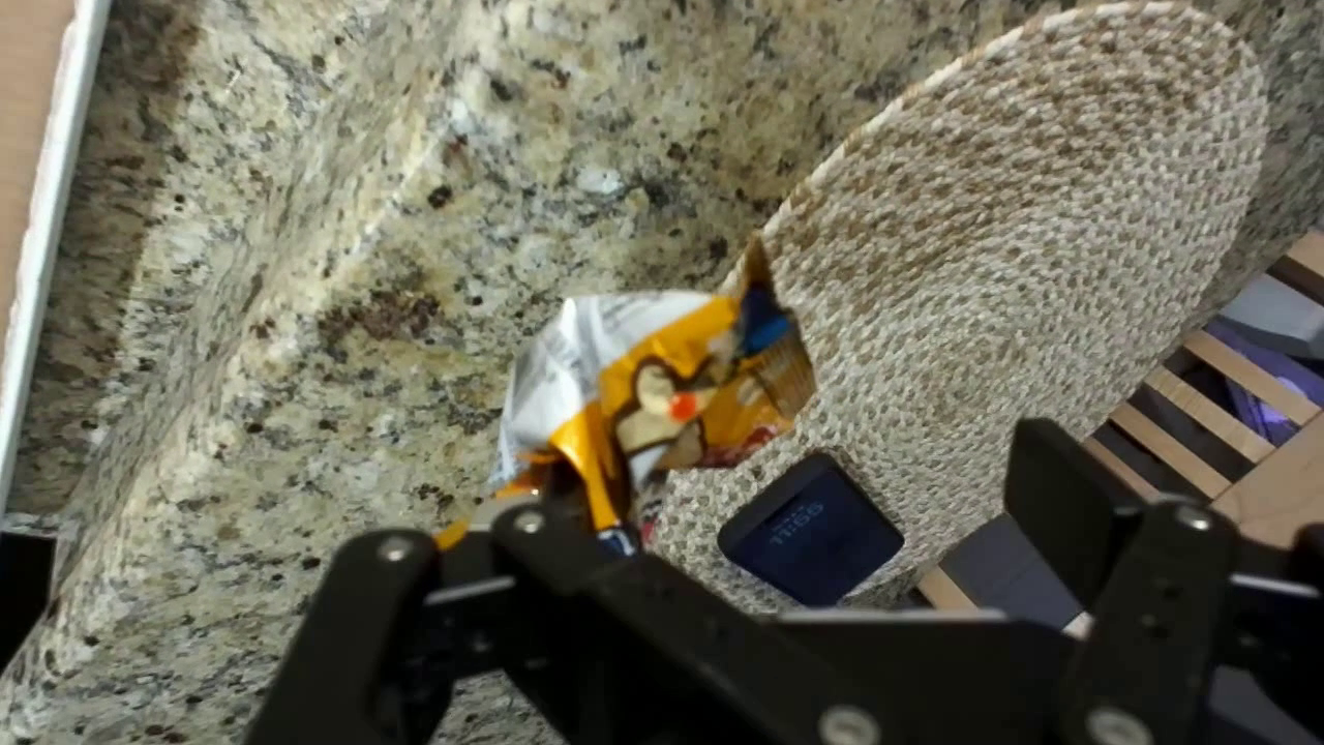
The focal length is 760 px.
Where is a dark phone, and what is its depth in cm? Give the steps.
Pixel: (817, 534)
Edges: (761, 581), (863, 492)
Span in pixels = √((863 - 761)² + (581 - 492)²) = 135 px
Actual span ≈ 7.4 cm
Distance from the camera = focal length × actual span / span in pixels = 760 × 7.4 / 135 = 41.7 cm
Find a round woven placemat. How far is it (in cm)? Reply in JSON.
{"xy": [1003, 248], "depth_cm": 34.3}
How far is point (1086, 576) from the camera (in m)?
0.132
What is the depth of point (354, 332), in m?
0.230
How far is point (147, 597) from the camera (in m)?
0.258
